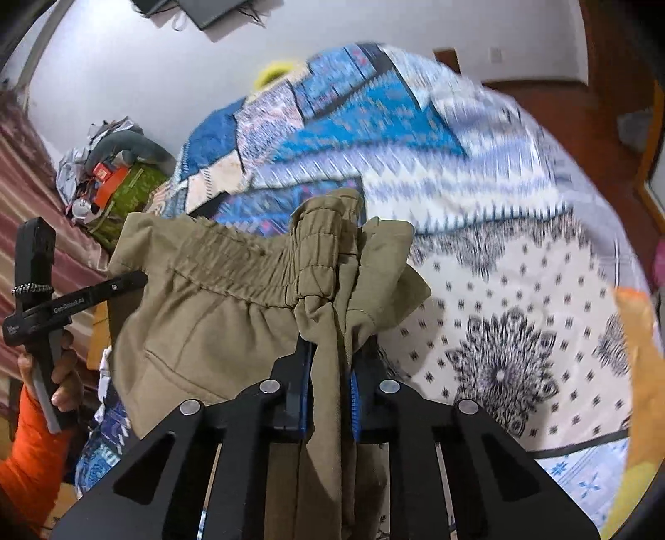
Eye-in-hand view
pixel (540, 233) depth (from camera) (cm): 17.3
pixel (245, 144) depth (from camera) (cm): 52.9
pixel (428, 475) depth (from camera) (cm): 4.1
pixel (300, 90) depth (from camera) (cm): 48.0
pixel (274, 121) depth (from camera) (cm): 51.1
